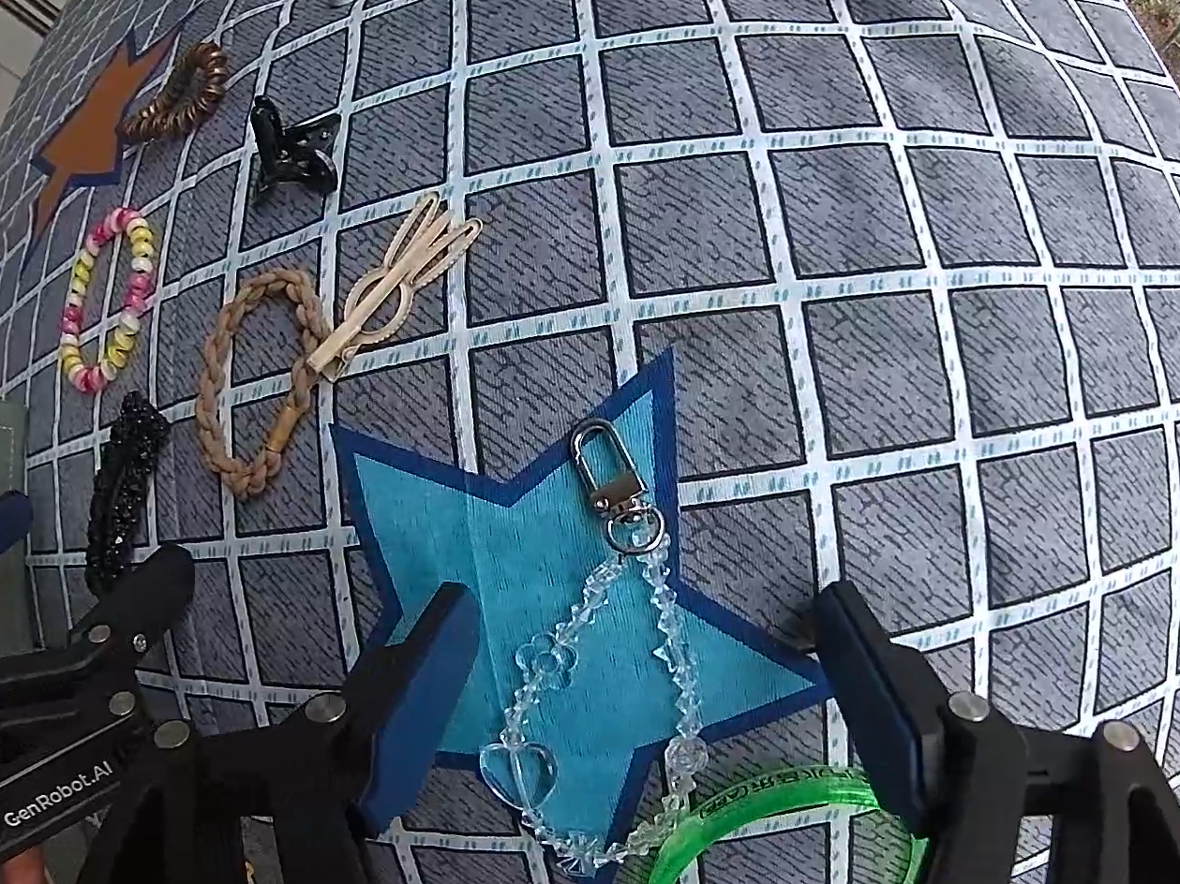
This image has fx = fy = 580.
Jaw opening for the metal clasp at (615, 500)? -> 1.3 cm
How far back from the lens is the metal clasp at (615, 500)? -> 12.6 cm
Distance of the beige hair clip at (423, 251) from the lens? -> 13.3 cm
